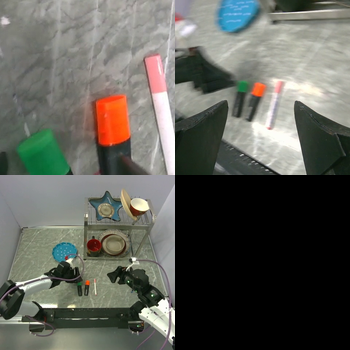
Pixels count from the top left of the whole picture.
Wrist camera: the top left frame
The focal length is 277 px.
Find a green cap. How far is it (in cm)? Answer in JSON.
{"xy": [42, 159], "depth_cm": 17.7}
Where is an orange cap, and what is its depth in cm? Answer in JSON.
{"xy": [112, 120], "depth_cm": 19.9}
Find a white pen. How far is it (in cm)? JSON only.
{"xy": [167, 134], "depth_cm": 24.1}
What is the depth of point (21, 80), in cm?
17.7
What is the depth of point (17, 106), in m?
0.179
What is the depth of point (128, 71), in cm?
21.8
